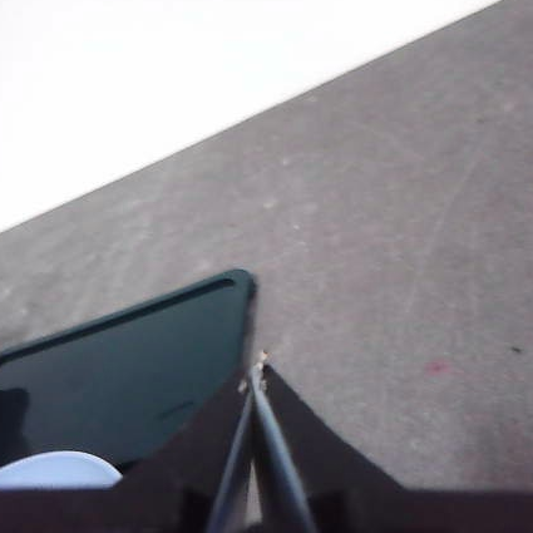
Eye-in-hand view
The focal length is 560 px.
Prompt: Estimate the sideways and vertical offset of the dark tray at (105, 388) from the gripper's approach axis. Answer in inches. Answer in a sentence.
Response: In the gripper's frame, pointing the fingers straight at the dark tray at (105, 388) calls for a shift of 4.1in to the left and 5.8in down.

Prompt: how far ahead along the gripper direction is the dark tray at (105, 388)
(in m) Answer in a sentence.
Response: To be level with the dark tray at (105, 388), the gripper must still advance 0.234m.

